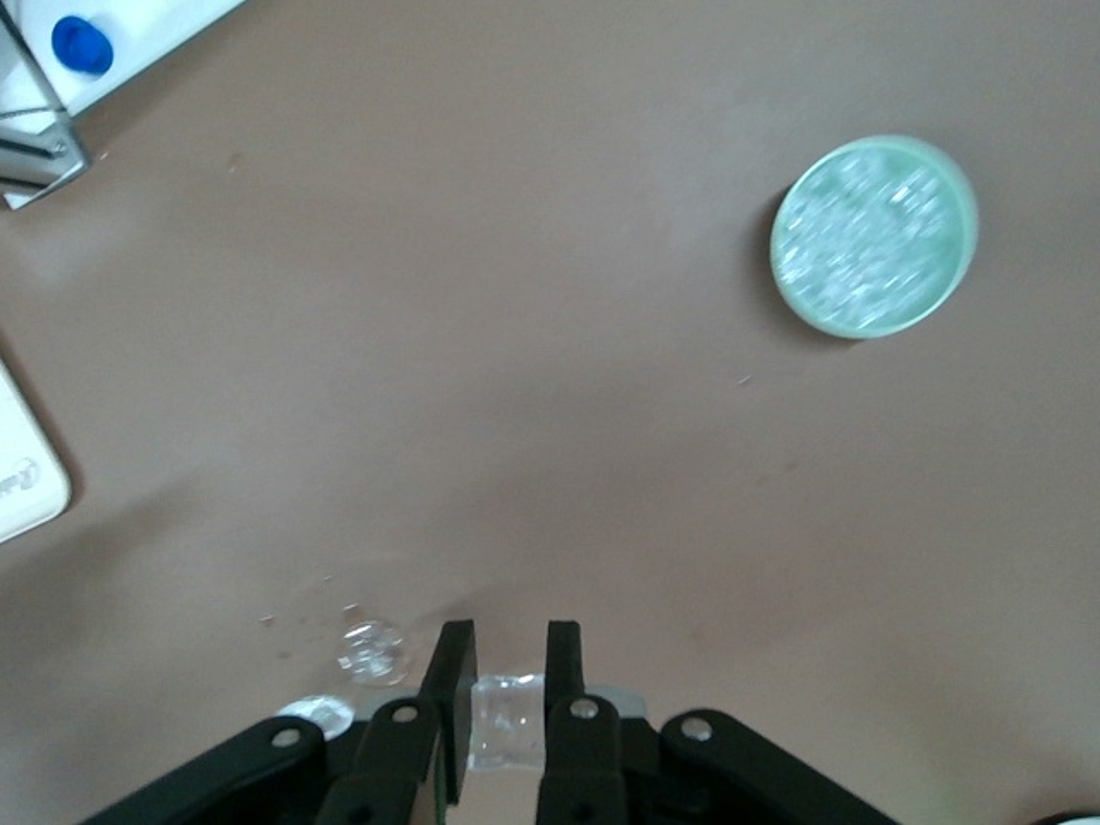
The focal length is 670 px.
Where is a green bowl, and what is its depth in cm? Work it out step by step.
Position in the image: (877, 227)
Endpoints: (808, 171), (940, 303)
Size in pixels = √((940 − 808)² + (303 − 171)²) = 187 px
True size ≈ 13.3 cm
Distance = focal length × true size / size in pixels = 670 × 13.3 / 187 = 47.7 cm
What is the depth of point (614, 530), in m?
0.580
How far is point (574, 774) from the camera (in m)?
0.094
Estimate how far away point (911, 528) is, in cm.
55.2
